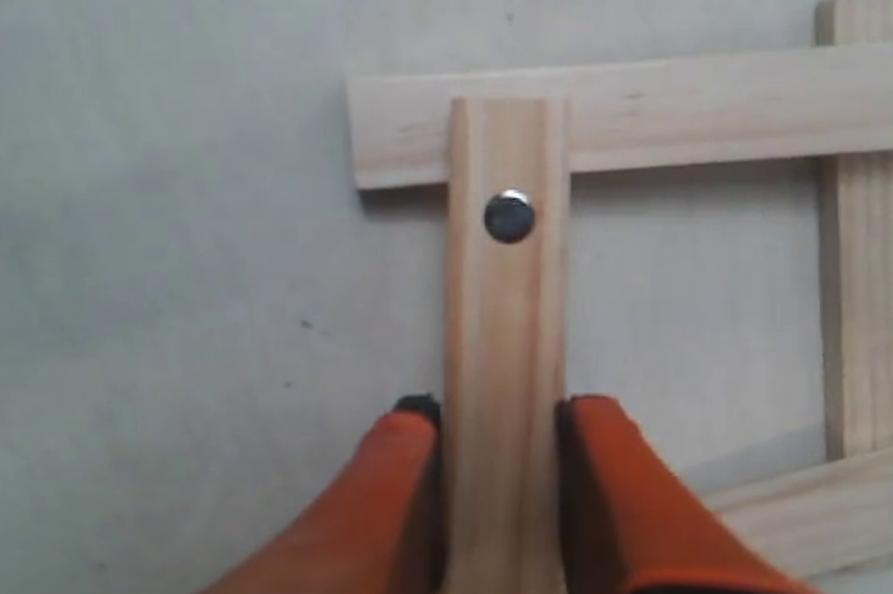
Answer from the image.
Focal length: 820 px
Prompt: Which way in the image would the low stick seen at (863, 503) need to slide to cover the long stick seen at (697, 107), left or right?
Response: left

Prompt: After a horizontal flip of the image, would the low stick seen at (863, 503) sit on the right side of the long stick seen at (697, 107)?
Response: no

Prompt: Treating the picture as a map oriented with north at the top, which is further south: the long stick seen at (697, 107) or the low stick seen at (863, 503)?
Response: the low stick

